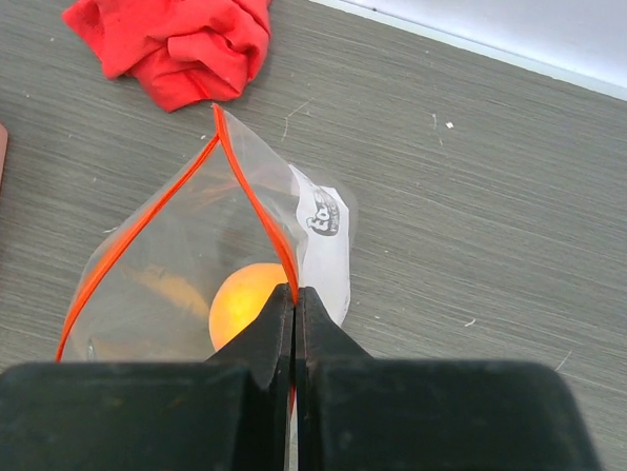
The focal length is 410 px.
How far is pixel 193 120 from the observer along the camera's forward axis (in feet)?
1.387

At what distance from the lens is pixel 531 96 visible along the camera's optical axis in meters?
0.476

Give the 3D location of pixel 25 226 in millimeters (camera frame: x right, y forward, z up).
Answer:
(-267, 372, 9)

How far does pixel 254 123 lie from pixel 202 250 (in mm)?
143

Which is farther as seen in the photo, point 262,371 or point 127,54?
point 127,54

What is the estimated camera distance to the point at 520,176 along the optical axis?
0.442m

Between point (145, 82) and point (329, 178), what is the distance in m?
0.206

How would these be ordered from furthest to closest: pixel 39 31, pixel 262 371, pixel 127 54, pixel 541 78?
pixel 541 78, pixel 39 31, pixel 127 54, pixel 262 371

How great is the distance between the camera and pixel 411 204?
41.9 centimetres

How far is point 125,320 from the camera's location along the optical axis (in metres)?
0.357

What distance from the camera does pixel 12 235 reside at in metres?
0.368

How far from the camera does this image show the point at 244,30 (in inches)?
14.69

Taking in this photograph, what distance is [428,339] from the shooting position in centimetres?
37.9

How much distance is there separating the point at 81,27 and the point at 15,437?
481 mm

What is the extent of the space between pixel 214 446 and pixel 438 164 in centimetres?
43.6

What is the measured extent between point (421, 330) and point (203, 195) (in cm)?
24.2

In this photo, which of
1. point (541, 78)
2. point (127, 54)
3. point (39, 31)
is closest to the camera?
point (127, 54)

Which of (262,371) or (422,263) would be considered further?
(422,263)

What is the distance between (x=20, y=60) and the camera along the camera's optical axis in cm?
42.3

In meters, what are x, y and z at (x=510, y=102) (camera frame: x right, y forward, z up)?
(0.221, 0.470, 0.149)

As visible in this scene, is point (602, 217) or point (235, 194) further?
point (602, 217)

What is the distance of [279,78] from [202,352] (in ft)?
0.963

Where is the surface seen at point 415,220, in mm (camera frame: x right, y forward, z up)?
(101, 414, 14)
